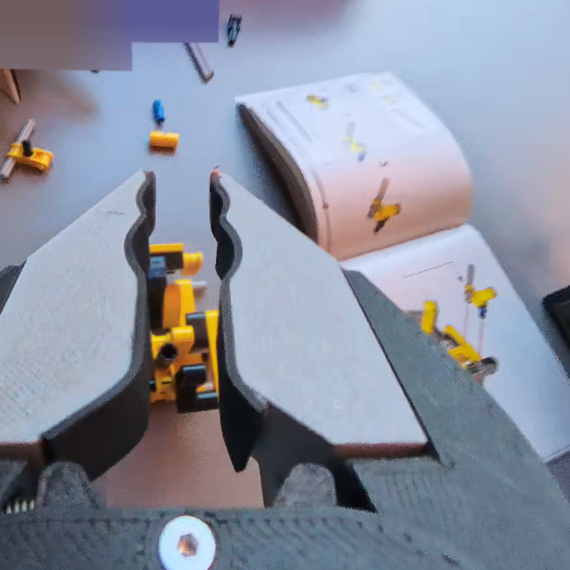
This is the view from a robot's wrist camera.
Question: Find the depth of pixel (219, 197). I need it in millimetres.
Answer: 119

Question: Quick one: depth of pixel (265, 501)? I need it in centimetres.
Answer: 21.1

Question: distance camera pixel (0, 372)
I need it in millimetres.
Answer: 68

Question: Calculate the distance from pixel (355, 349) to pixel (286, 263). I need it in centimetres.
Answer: 2.4

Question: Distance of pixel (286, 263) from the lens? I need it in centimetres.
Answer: 9.9

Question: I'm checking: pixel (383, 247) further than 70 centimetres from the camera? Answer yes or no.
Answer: No.

